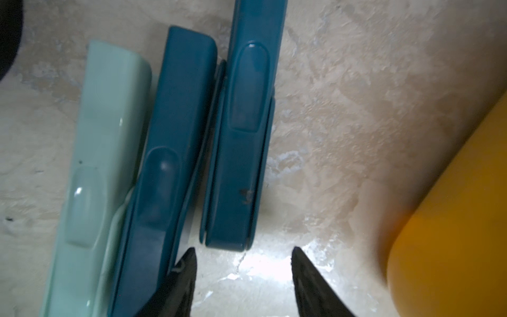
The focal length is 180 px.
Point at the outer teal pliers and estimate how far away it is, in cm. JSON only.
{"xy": [246, 154], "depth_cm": 7.8}
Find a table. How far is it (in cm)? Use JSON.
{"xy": [343, 137], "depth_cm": 11.4}
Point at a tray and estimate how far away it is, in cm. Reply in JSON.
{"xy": [452, 220], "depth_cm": 8.7}
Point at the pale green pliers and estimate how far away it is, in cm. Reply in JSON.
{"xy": [104, 132], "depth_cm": 7.2}
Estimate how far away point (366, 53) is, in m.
0.110
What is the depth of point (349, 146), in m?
0.114
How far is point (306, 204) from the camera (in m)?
0.116
